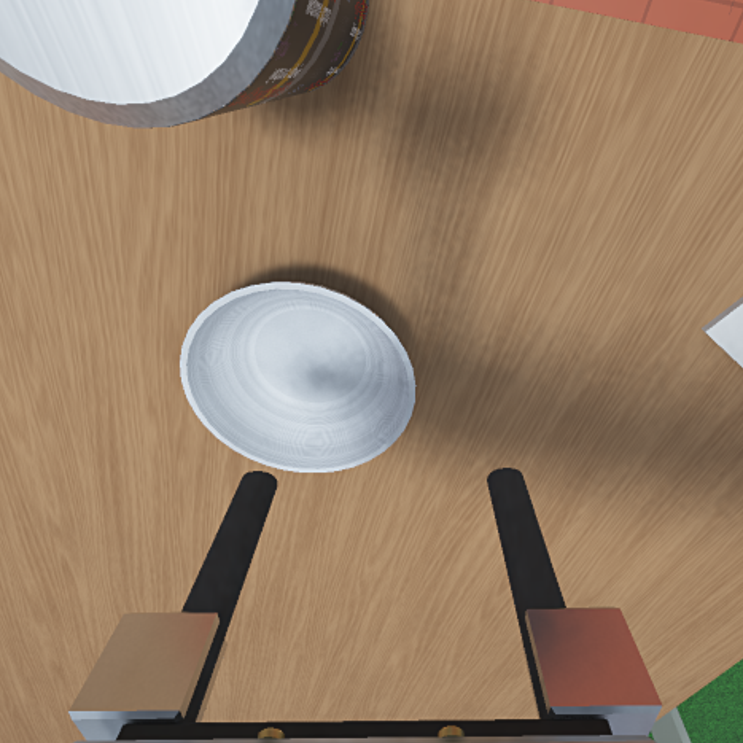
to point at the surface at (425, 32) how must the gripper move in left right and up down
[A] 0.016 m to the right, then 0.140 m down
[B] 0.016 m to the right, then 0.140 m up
B
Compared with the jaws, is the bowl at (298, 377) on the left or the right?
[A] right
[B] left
B
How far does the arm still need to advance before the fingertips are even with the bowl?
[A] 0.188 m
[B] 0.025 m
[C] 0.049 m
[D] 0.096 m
D
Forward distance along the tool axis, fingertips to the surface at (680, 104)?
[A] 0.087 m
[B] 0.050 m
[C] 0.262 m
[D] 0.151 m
A
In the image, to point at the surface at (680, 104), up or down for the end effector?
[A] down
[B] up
B
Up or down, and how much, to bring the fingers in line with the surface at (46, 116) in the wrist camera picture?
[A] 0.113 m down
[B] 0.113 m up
B
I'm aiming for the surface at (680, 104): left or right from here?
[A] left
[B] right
B
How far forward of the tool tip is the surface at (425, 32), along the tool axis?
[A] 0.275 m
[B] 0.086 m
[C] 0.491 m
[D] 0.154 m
B
